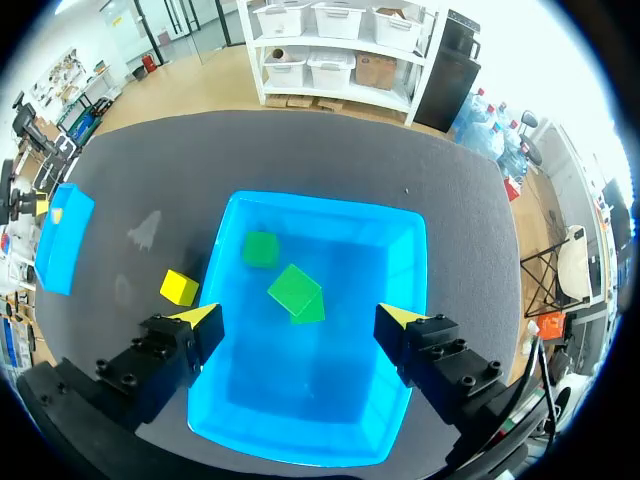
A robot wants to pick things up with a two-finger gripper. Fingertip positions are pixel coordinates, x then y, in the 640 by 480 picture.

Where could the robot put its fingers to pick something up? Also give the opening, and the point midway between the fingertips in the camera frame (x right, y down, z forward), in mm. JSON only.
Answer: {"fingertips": [[275, 273], [321, 311]], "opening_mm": 52, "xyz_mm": [-8, 51, 176]}

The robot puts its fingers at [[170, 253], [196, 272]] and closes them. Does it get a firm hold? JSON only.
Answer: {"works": false, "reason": "finger_hits_object"}

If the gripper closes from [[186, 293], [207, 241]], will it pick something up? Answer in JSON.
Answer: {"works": false, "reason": "finger_hits_object"}

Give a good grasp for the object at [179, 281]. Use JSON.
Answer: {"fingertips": [[170, 310], [189, 260]]}

